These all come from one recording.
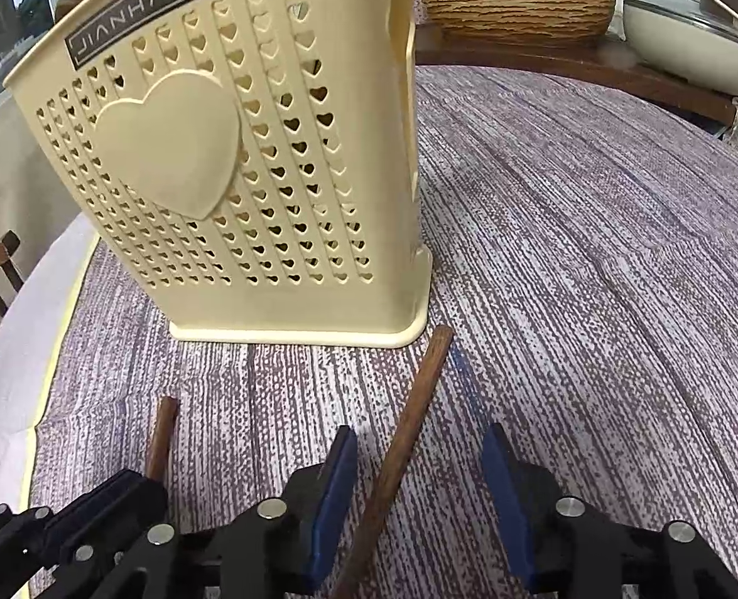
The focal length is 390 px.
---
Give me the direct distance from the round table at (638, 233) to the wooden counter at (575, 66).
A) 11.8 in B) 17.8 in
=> B
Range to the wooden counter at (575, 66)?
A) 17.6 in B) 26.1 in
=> A
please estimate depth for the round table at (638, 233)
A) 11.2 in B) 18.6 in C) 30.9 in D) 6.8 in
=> D
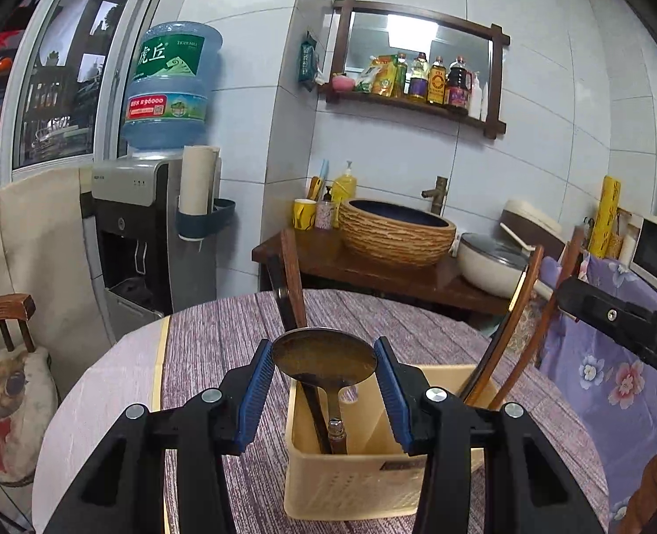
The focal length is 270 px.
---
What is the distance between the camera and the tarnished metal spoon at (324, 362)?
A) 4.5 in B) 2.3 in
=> A
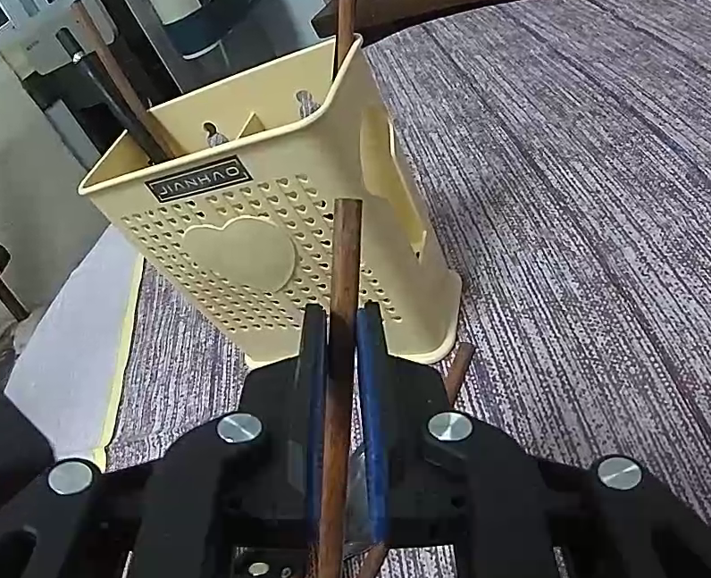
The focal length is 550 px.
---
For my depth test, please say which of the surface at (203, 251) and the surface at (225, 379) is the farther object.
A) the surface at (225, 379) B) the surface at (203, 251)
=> A
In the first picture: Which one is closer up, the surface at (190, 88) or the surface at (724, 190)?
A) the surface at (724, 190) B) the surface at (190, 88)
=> B
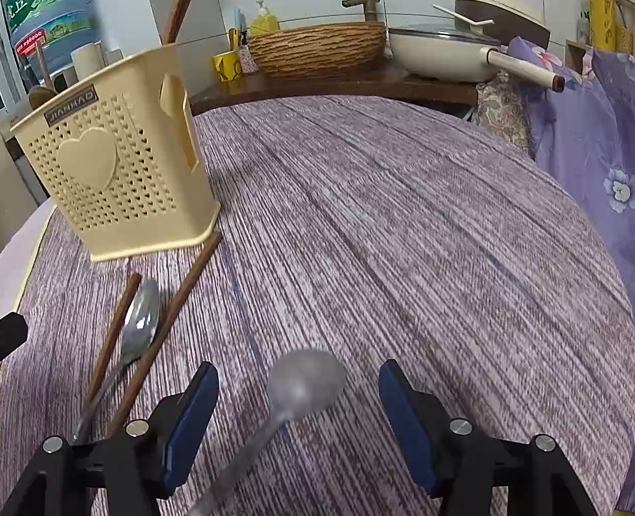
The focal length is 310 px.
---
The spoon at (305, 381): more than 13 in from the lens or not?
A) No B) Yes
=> A
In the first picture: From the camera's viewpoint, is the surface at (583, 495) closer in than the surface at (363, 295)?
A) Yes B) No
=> A
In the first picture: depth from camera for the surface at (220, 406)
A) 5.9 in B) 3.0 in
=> A
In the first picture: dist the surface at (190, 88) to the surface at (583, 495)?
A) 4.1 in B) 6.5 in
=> B
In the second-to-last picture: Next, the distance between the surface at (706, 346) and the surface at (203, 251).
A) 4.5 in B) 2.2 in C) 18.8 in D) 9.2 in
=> D
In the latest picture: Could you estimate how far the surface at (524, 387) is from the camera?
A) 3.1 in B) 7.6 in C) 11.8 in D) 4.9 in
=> D
